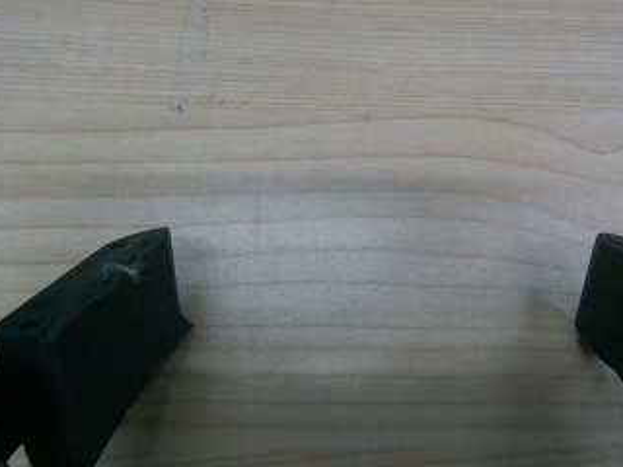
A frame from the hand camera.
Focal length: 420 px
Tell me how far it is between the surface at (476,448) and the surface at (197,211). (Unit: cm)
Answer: 8.7cm
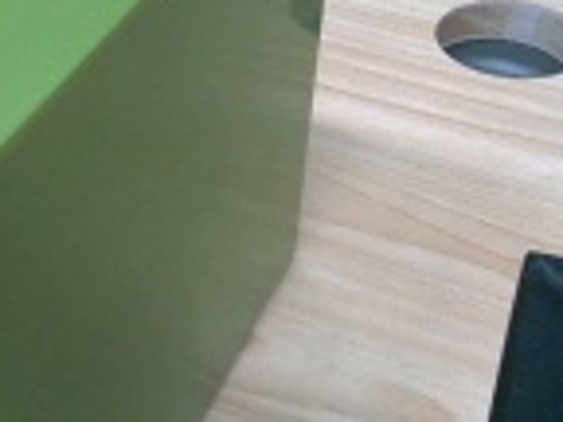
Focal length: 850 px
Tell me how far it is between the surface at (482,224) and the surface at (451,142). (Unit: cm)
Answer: 3.7cm
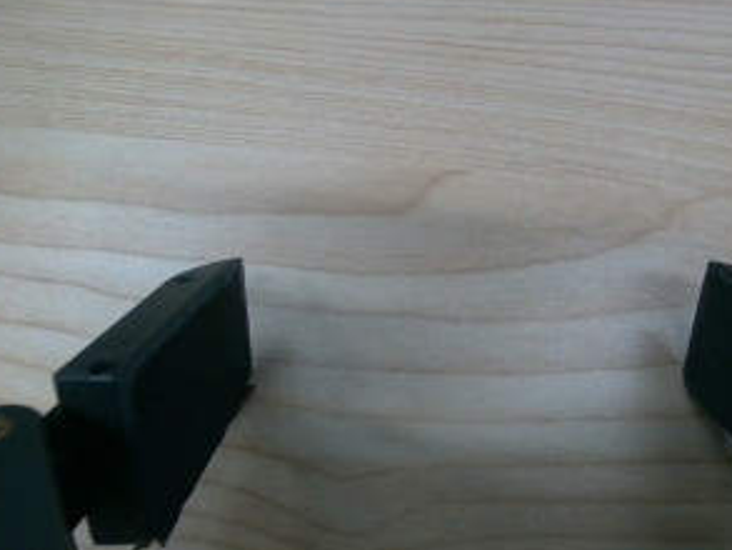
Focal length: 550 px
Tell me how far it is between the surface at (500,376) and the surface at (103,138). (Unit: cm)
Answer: 10.7cm
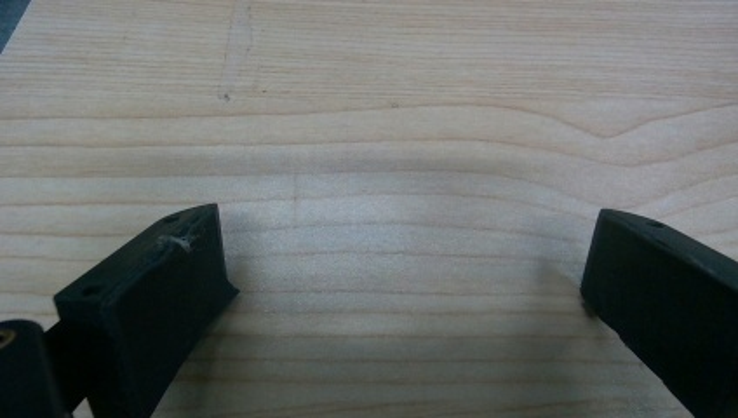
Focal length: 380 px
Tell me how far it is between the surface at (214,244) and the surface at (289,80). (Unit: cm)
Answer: 7.1cm
